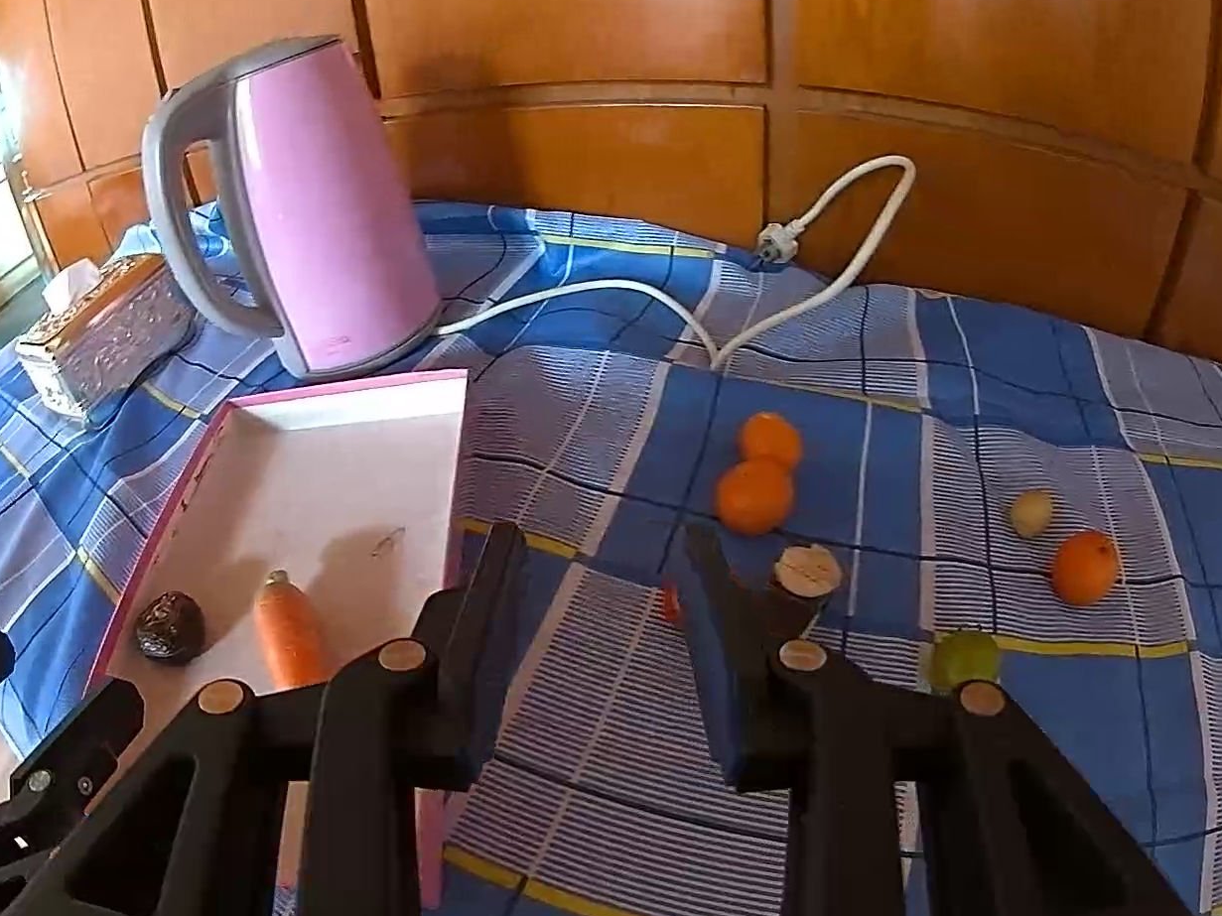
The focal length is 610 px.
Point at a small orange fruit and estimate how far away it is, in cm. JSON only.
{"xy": [753, 496], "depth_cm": 28.8}
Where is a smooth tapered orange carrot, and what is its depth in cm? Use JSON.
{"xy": [285, 621], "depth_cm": 23.3}
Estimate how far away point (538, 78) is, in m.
0.478
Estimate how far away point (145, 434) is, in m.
0.408
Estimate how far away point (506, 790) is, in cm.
19.8
